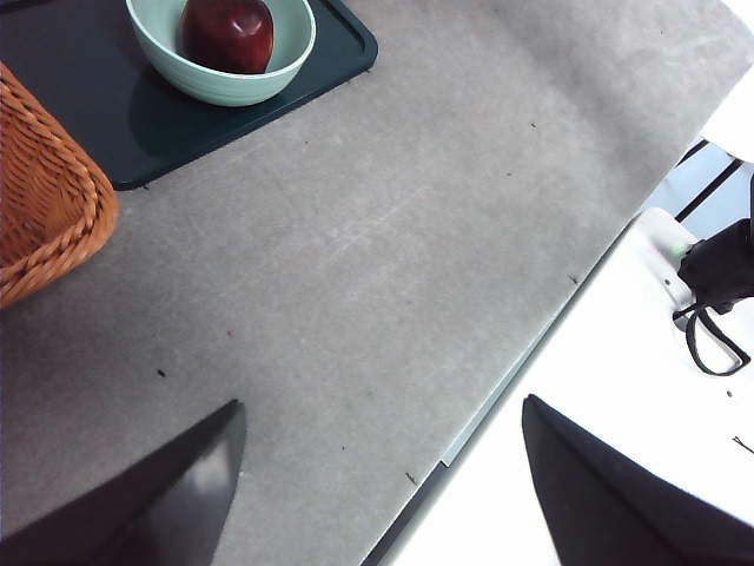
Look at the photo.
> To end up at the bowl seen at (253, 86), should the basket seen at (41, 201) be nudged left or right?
Right
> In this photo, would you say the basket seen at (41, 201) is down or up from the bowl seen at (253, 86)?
Down
